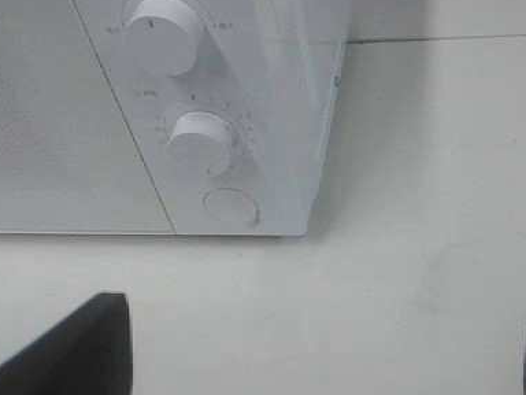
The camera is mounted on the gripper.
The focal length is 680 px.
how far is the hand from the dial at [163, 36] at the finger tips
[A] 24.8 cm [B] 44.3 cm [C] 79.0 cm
A
